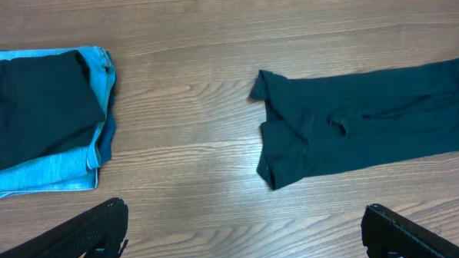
As viewed by the camera, the dark garment @ (51, 113) sits, relative to the gripper fingers, on the left.
From the jaws, the cloth @ (60, 172) is off to the left as seen in the photo.
For the dark garment @ (51, 113) versus the cloth @ (60, 172) in the camera frame, the vertical direction is up.
